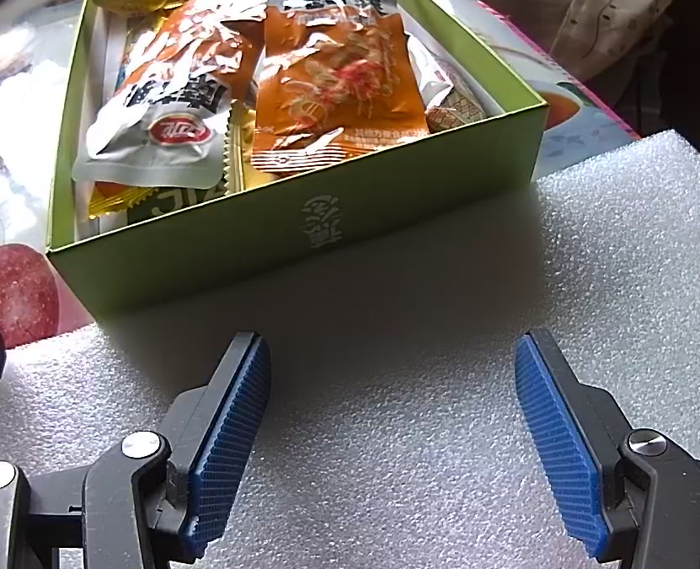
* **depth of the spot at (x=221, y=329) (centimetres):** 13.7
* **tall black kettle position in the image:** Tall black kettle not found
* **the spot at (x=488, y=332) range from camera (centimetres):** 13.0
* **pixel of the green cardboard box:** (x=307, y=225)
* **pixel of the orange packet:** (x=341, y=90)
